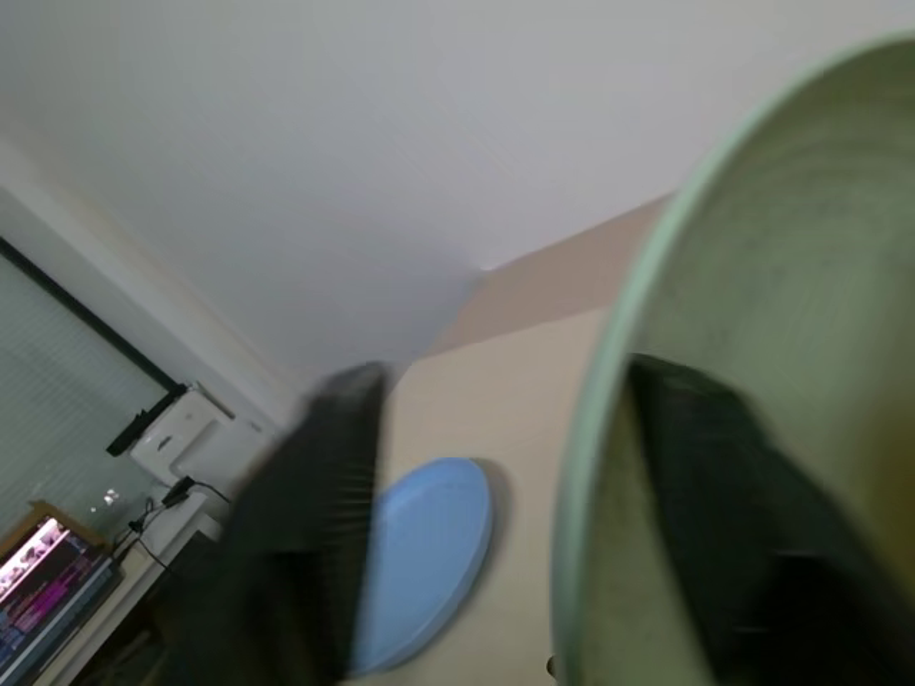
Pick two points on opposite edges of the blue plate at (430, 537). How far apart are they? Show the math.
True span ≈ 16.9 cm
Edge pixels: (411, 656), (444, 458)
Apparent span = √((444 - 411)² + (656 - 458)²) = 201 px
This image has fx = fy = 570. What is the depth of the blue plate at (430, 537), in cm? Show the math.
Depth = focal length · true span / apparent span = 570 · 16.9 / 201 = 47.9 cm
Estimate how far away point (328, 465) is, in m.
0.074
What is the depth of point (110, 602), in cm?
118.9
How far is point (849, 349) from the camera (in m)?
0.130
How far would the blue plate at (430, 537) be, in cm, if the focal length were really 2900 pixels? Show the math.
Depth = focal length · true span / apparent span = 2900 · 16.9 / 201 = 243.8 cm
